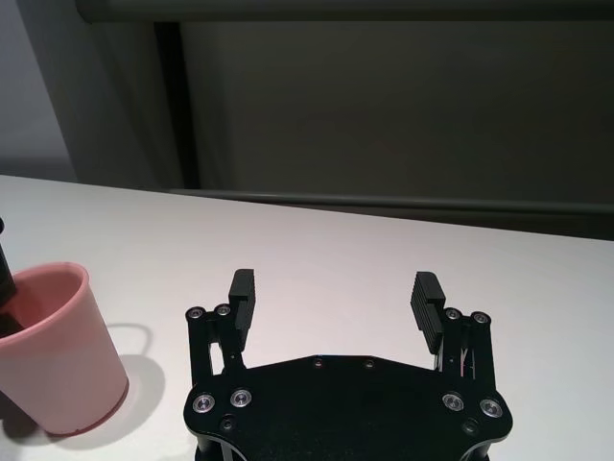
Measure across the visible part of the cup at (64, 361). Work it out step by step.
Physical span ≈ 10.3 cm
Edge pixels: (64, 262), (64, 437)
Span in pixels = 437 - 262 = 175 px
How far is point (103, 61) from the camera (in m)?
0.669
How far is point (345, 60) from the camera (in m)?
0.801
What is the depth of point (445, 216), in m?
0.835
